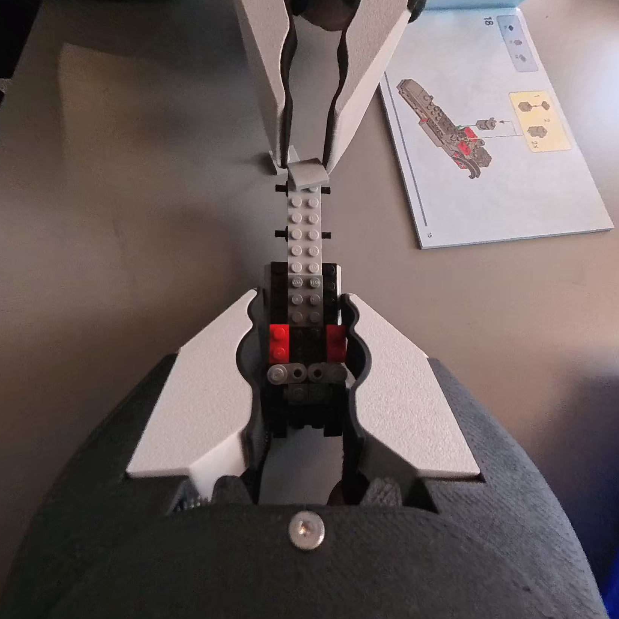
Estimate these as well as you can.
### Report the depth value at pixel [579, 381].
16.1 centimetres

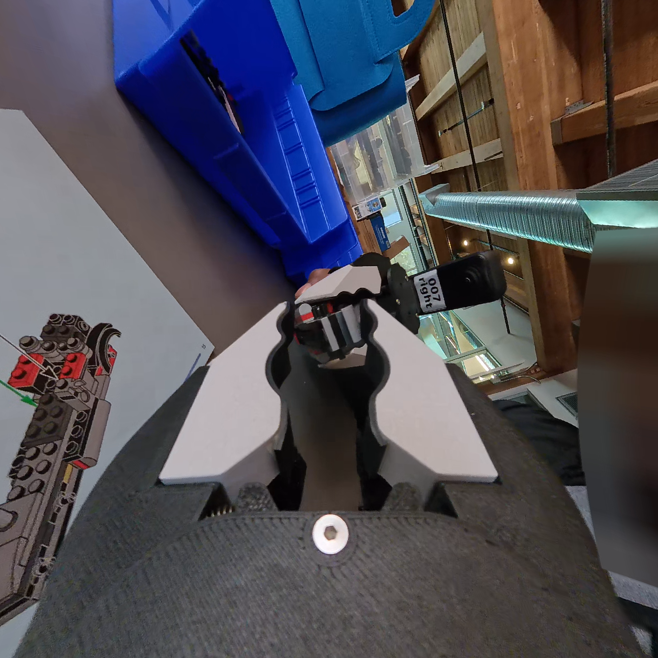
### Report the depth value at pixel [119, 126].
17.5 centimetres

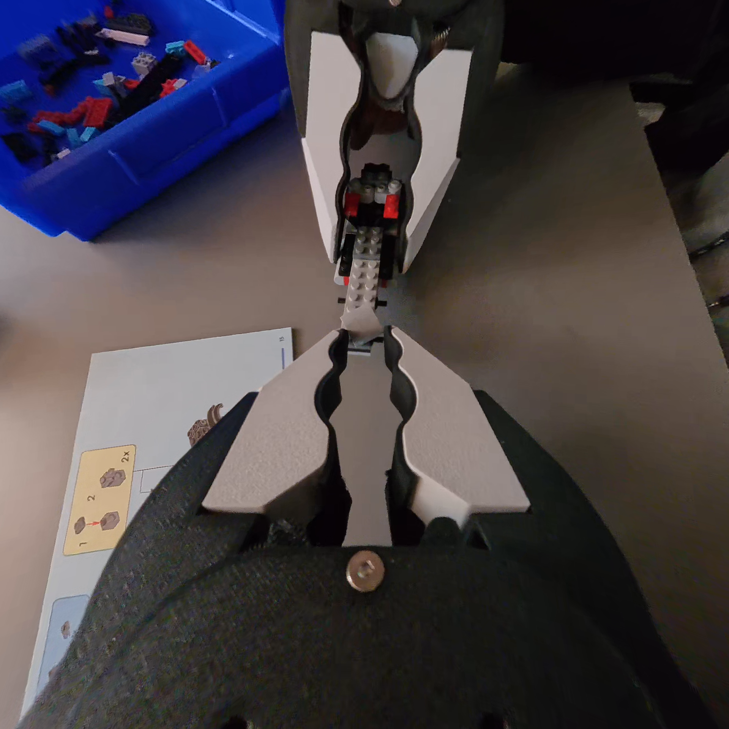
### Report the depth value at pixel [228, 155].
25.0 centimetres

